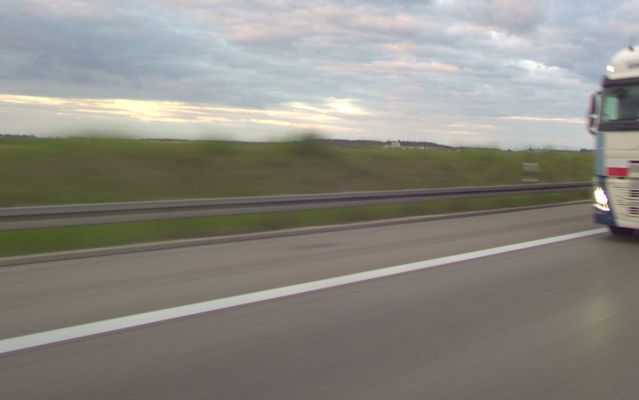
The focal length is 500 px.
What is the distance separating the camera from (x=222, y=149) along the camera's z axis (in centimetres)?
1284

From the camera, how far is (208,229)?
9252 mm

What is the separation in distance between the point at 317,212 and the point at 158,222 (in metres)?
3.36

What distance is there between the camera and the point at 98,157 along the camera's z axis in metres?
10.8

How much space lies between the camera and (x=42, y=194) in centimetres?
950

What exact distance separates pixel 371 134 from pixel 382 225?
5483mm

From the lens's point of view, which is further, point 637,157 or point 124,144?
point 124,144

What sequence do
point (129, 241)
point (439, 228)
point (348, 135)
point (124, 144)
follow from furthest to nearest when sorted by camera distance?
point (348, 135), point (124, 144), point (439, 228), point (129, 241)

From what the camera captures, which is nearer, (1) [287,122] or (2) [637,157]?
(2) [637,157]

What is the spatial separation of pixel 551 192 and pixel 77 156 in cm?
1448

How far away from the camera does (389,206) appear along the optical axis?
12.6 metres

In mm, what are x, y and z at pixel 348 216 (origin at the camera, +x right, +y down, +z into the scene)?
(669, 341, 11343)

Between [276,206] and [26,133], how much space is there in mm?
5362

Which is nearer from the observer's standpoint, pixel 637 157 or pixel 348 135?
pixel 637 157

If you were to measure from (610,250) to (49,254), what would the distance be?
28.6 ft

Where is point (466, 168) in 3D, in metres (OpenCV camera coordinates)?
(5.38, -1.11, 17.98)

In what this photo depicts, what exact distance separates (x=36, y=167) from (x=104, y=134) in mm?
1544

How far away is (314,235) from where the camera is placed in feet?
31.7

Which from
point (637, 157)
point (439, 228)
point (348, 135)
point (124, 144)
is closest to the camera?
point (637, 157)

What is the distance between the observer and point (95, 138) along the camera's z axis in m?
11.1

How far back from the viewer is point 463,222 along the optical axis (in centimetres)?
1161

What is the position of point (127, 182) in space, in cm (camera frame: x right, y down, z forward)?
(-396, -36, 1061)

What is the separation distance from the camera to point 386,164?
15704 mm
